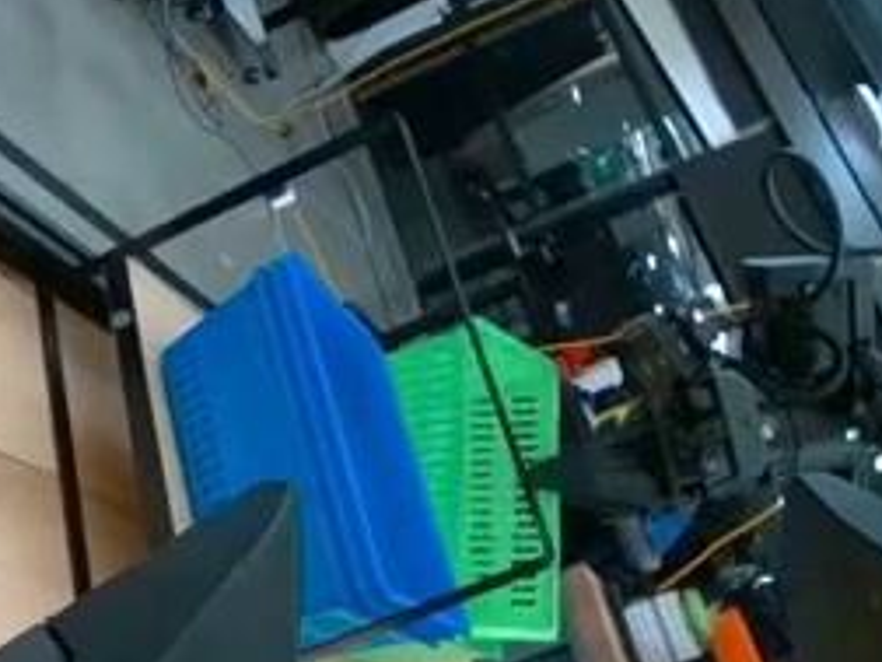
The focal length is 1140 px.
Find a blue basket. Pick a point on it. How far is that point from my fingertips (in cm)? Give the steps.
Where the fingertips would meet: at (543, 532), depth ≈ 11.0 cm
Blue basket: at (274, 373), depth ≈ 44.6 cm
Forward = object depth − fingertip depth = 44.6 − 11.0 = 33.6 cm
Right of the fingertips ≈ -7.4 cm
Down from the fingertips ≈ -0.4 cm
Distance = √(forward² + right² + down²) = √(33.6² + (-7.4)² + (-0.4)²) = 34.4 cm
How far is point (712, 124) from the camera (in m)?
4.678
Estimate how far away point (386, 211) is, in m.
5.185
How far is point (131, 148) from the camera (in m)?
3.335
